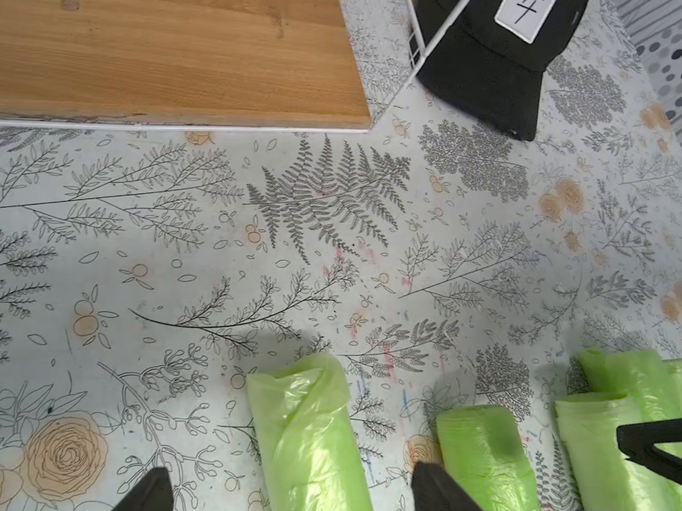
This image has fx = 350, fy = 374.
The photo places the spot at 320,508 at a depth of 18 centimetres.
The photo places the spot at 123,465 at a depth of 17 centimetres.
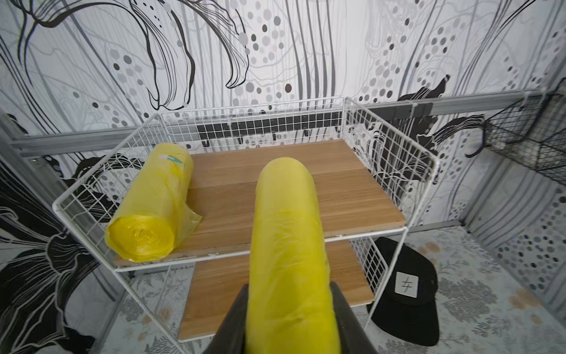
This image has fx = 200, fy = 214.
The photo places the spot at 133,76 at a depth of 37 centimetres.
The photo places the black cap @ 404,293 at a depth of 50 centimetres.
